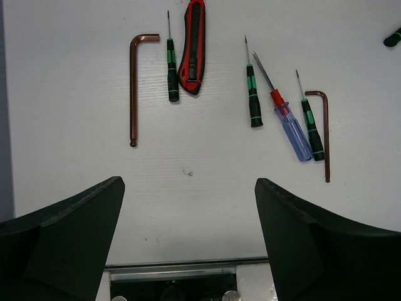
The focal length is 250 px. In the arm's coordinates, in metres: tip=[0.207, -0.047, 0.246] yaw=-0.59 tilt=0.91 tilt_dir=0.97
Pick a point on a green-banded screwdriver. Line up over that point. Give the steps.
Green-banded screwdriver: at (172, 75)
Where the gripper would land: (192, 169)
Error right in the picture: about -0.031 m
Error up in the picture: about 0.144 m
Picture right, in the arm's axes = (cos(yaw), sin(yaw)) = (cos(-0.59), sin(-0.59)) = (0.831, -0.556)
Picture up, in the arm's axes = (-sin(yaw), cos(yaw)) = (0.556, 0.831)
Move = error right * picture right + error up * picture up = -0.031 * (0.831, -0.556) + 0.144 * (0.556, 0.831) = (0.054, 0.137) m
New position = tip + move = (0.207, -0.047) + (0.054, 0.137) = (0.261, 0.090) m
Length of the move = sqrt(0.054^2 + 0.137^2) = 0.147 m
Lined up to begin with (within 0.02 m)? 0.147 >= 0.02, so no
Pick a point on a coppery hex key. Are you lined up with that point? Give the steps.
Coppery hex key: at (133, 87)
Where the gripper would land: (192, 169)
Error right in the picture: about -0.093 m
Error up in the picture: about 0.127 m
Picture right, in the arm's axes = (cos(yaw), sin(yaw)) = (cos(-0.59), sin(-0.59)) = (0.831, -0.556)
Picture up, in the arm's axes = (-sin(yaw), cos(yaw)) = (0.556, 0.831)
Move = error right * picture right + error up * picture up = -0.093 * (0.831, -0.556) + 0.127 * (0.556, 0.831) = (-0.007, 0.157) m
New position = tip + move = (0.207, -0.047) + (-0.007, 0.157) = (0.200, 0.110) m
Length of the move = sqrt((-0.007)^2 + 0.157^2) = 0.157 m
Lined up (within 0.02 m)? 0.157 >= 0.02, so no
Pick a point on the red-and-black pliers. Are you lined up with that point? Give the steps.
Red-and-black pliers: at (193, 47)
Where the gripper would land: (192, 169)
Error right in the picture: about 0.001 m
Error up in the picture: about 0.186 m
Picture right, in the arm's axes = (cos(yaw), sin(yaw)) = (cos(-0.59), sin(-0.59)) = (0.831, -0.556)
Picture up, in the arm's axes = (-sin(yaw), cos(yaw)) = (0.556, 0.831)
Move = error right * picture right + error up * picture up = 0.001 * (0.831, -0.556) + 0.186 * (0.556, 0.831) = (0.104, 0.154) m
New position = tip + move = (0.207, -0.047) + (0.104, 0.154) = (0.311, 0.107) m
Length of the move = sqrt(0.104^2 + 0.154^2) = 0.186 m
Lined up (within 0.02 m)? 0.186 >= 0.02, so no
